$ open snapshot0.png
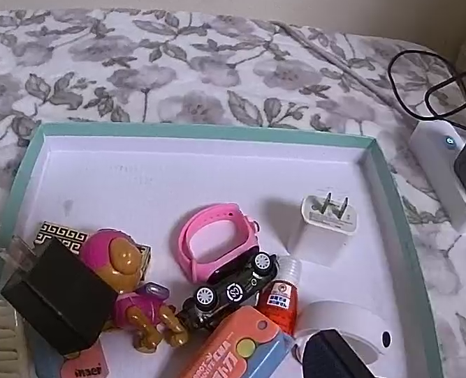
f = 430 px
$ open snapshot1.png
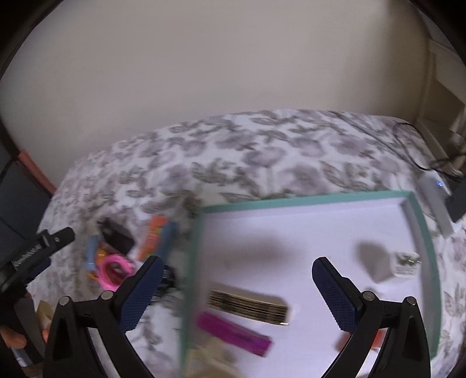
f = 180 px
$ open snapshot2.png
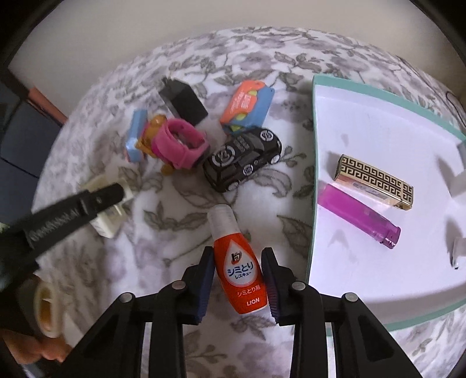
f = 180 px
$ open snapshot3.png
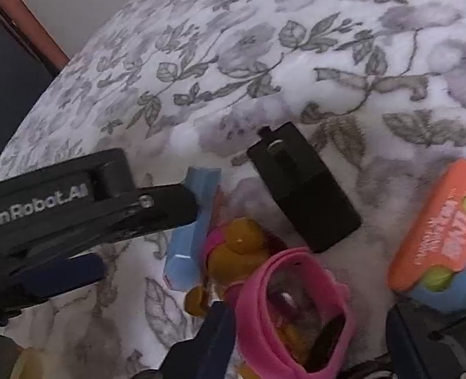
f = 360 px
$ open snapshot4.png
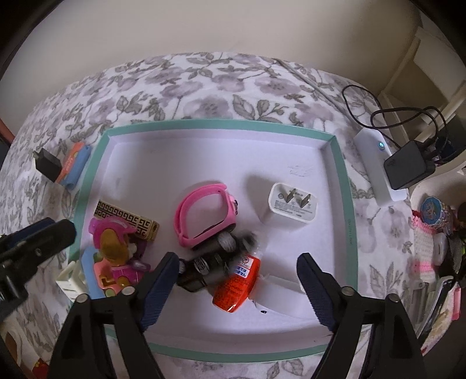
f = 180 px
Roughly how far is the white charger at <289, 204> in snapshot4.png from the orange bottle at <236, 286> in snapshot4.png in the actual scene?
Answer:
0.078 meters
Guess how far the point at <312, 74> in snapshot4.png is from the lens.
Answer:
0.270 meters
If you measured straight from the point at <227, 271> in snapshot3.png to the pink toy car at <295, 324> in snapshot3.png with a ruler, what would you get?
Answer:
0.038 meters
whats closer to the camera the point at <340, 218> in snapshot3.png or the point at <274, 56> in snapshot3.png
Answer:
The point at <340, 218> in snapshot3.png
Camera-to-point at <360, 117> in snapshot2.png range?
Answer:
0.143 meters
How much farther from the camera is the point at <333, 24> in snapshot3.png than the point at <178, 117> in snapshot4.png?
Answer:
0.061 meters
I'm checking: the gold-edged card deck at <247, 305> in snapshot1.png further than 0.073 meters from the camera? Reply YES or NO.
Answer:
YES
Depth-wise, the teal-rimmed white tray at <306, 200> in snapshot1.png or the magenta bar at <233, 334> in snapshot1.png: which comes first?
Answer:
The magenta bar
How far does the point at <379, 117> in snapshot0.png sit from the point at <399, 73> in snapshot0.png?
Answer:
0.116 meters
